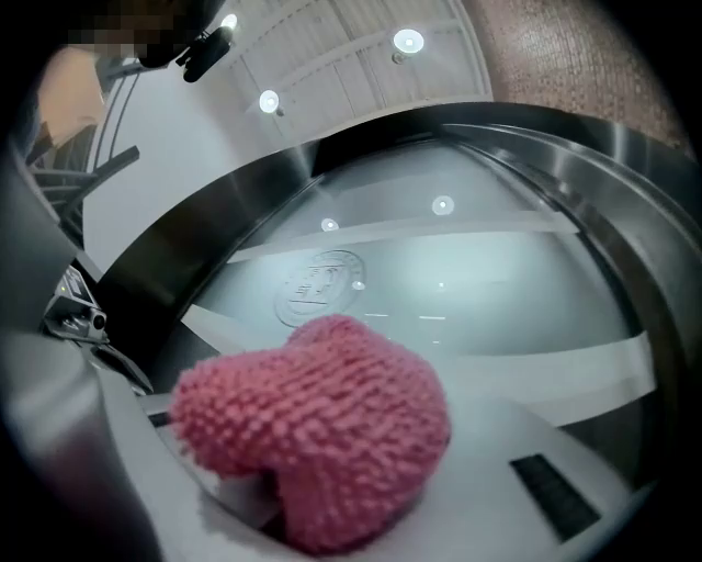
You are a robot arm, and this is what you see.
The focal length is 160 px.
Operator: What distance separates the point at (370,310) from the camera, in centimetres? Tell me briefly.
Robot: Somewhere near 15.1 centimeters.
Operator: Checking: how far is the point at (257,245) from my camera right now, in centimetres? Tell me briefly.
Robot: The point at (257,245) sits about 39.9 centimeters away.
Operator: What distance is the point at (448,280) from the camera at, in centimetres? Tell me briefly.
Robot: Roughly 14.0 centimeters from the viewpoint.
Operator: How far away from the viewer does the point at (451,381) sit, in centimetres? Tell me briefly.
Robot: Estimated at 8.9 centimeters.
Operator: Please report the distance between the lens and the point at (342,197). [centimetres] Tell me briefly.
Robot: It's 41.1 centimeters away.
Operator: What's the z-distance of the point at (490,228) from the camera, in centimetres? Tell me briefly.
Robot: 15.9 centimeters.
